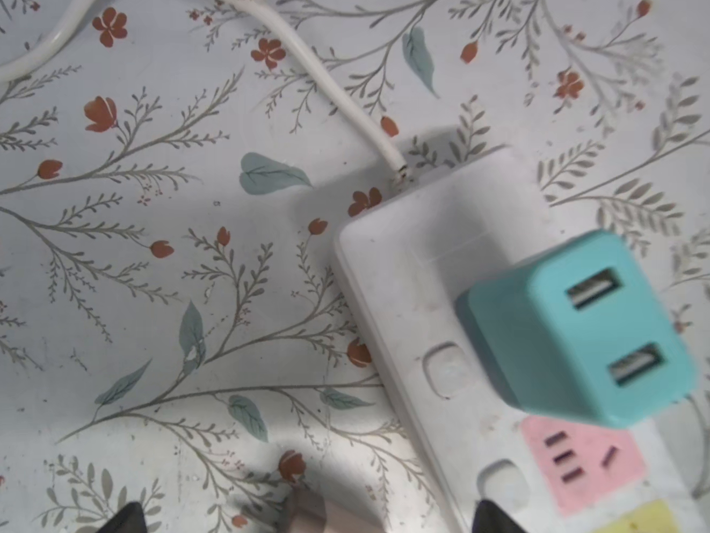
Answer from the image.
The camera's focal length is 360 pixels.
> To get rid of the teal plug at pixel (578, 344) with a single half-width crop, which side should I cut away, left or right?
right
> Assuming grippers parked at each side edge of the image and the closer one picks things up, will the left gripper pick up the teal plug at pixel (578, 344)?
no
